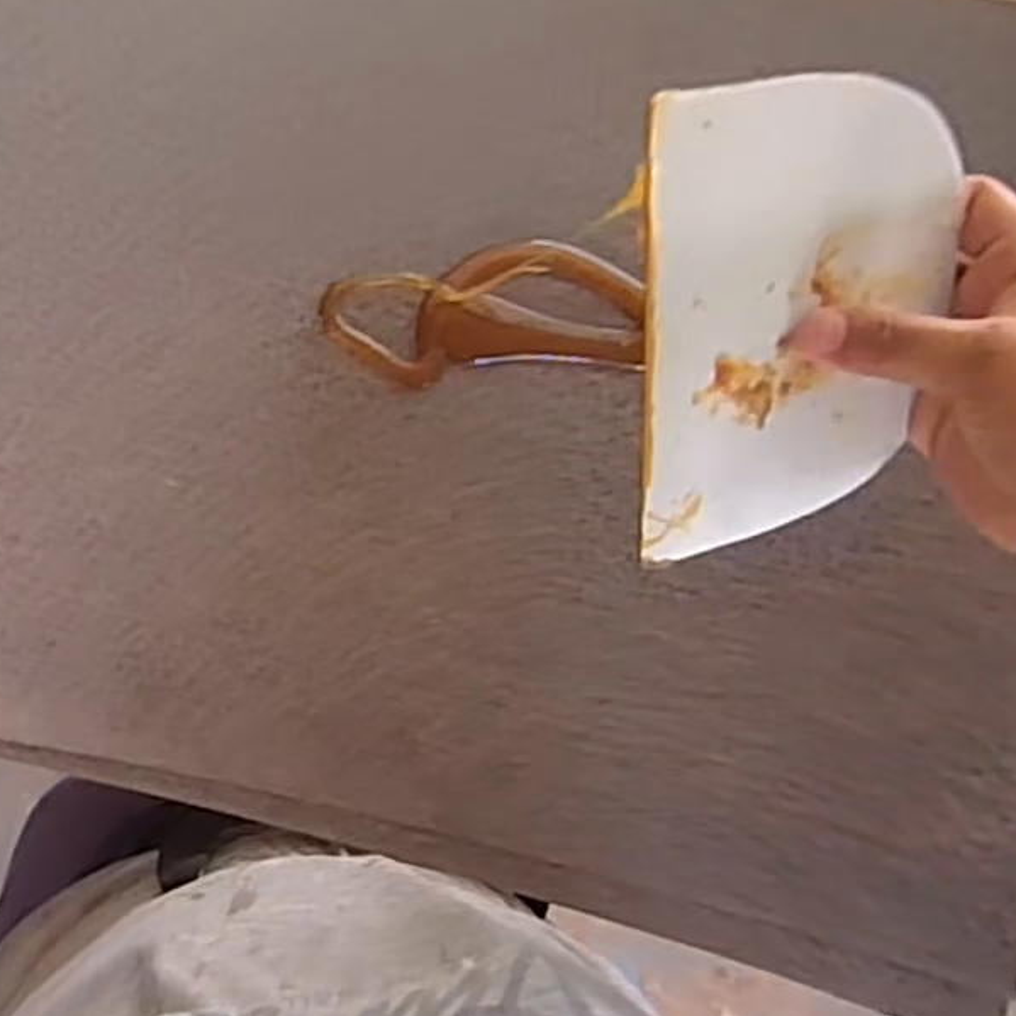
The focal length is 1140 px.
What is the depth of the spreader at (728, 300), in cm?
37.2
